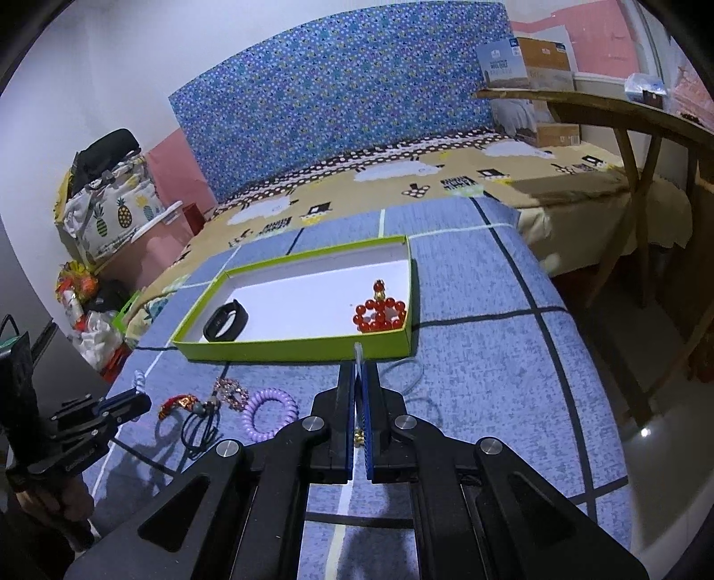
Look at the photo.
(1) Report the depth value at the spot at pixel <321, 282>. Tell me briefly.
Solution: In camera coordinates, the spot at pixel <321, 282> has a depth of 341mm.
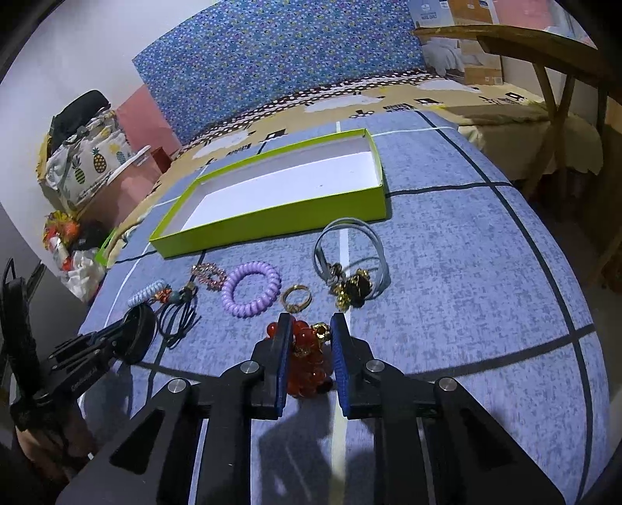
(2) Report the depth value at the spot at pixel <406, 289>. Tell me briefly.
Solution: In camera coordinates, the spot at pixel <406, 289> has a depth of 146mm.
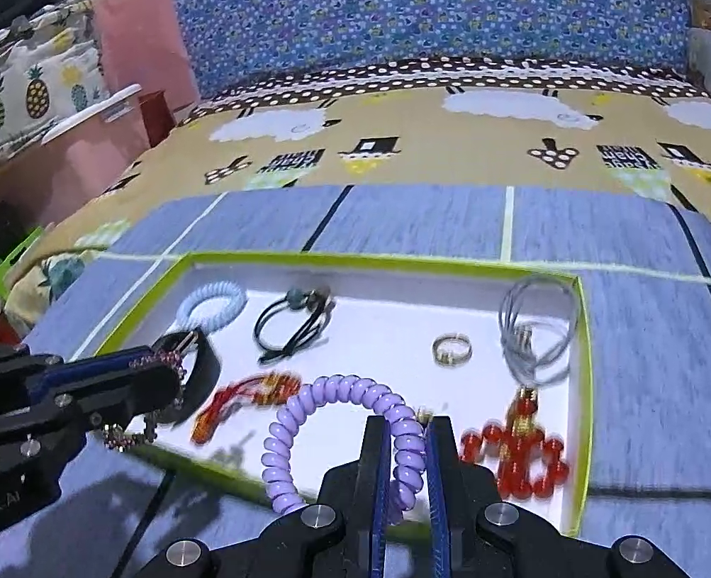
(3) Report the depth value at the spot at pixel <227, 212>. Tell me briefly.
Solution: In camera coordinates, the spot at pixel <227, 212> has a depth of 446mm.
